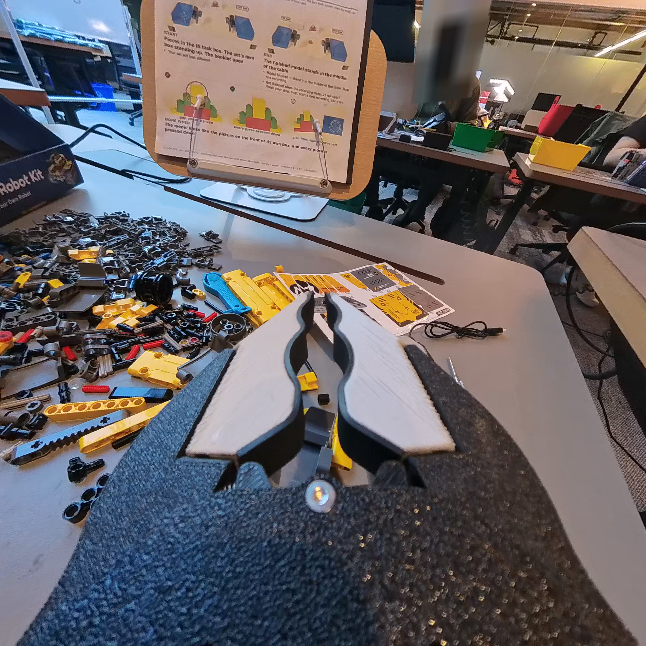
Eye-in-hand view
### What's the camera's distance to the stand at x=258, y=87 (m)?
~0.391 metres

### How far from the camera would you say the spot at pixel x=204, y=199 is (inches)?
~19.4 inches

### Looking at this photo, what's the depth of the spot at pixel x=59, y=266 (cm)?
~28.8 centimetres

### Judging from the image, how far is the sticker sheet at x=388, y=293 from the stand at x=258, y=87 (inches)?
~13.9 inches

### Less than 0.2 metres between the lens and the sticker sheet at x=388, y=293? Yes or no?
no

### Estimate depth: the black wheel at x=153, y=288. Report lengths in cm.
~25.1 centimetres

